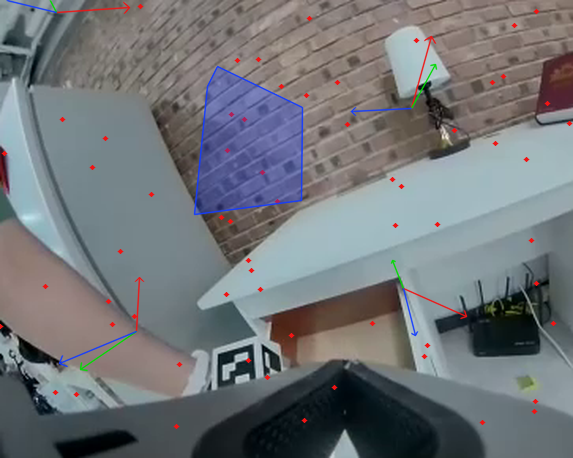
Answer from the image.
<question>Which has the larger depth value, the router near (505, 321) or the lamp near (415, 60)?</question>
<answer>The router</answer>
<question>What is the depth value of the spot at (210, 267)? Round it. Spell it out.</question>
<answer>Thirty-eight inches</answer>
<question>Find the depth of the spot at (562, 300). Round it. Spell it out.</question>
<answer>Eighteen inches</answer>
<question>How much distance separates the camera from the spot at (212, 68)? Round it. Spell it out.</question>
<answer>Thirty-four inches</answer>
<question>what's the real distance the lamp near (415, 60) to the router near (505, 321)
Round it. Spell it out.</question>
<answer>Thirty-eight inches</answer>
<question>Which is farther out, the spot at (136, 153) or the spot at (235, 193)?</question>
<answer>The spot at (235, 193)</answer>
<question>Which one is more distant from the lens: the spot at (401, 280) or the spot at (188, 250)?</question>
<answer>The spot at (188, 250)</answer>
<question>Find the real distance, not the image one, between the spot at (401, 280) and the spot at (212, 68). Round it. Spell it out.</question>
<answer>Forty inches</answer>
